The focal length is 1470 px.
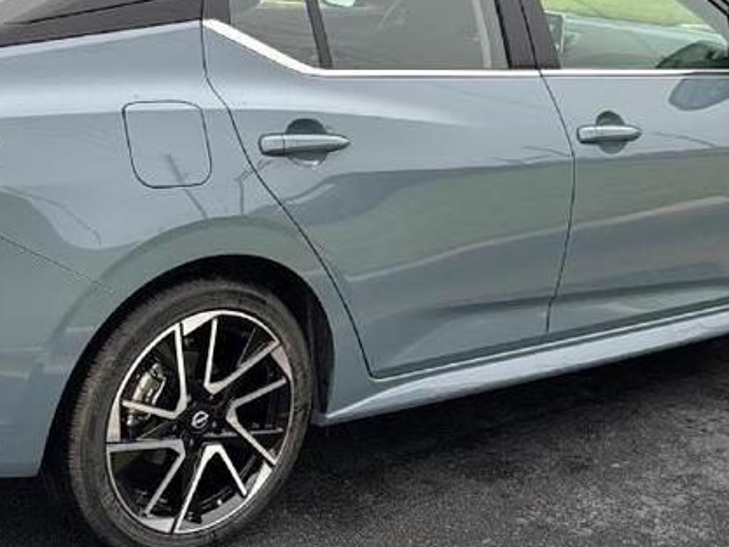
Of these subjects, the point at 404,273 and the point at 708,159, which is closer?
the point at 404,273

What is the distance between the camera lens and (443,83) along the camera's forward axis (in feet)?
12.6

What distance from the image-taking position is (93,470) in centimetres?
331

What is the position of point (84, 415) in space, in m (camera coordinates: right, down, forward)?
(-0.62, 0.32, 3.24)

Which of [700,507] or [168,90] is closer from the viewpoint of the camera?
[168,90]

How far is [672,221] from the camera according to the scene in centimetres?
438

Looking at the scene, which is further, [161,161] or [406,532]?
[406,532]

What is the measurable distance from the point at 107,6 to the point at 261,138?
0.47m

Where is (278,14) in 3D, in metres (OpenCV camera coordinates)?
(-0.21, -0.63, 3.57)

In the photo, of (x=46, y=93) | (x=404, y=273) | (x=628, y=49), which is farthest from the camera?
(x=628, y=49)

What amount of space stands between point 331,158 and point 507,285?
29.3 inches

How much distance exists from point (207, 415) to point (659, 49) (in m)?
1.91

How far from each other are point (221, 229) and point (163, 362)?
0.35 metres

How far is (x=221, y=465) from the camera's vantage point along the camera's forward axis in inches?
143

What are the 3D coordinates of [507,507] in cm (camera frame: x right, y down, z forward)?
(38, 63, 403)

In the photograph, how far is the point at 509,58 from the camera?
4018mm

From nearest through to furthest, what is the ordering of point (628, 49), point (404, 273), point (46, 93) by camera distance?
point (46, 93), point (404, 273), point (628, 49)

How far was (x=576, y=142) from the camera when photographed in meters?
4.06

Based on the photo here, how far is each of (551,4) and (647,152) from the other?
51cm

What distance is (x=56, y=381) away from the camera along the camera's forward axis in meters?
3.14

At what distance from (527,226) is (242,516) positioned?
109cm

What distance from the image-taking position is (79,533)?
347 cm

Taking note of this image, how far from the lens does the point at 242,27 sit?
11.5 feet
